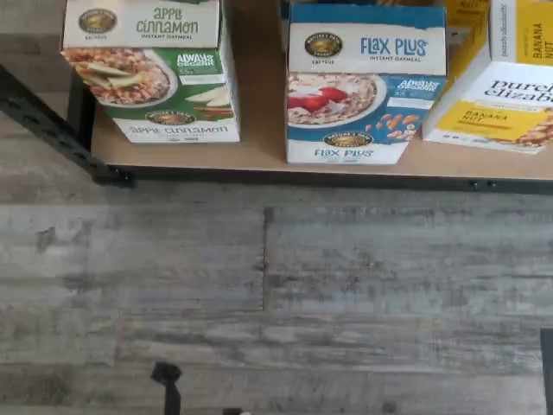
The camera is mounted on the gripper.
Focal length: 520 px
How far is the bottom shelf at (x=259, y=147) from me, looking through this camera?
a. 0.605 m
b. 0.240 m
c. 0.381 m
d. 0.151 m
a
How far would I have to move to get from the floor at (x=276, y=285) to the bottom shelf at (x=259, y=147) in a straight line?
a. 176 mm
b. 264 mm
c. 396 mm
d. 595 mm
a
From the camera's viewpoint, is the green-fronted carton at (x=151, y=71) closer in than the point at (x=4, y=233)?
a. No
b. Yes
b
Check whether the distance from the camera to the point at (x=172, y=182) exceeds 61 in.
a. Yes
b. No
b
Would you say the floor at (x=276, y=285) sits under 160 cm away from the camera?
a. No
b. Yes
b
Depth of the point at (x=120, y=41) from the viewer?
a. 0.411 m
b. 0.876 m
a
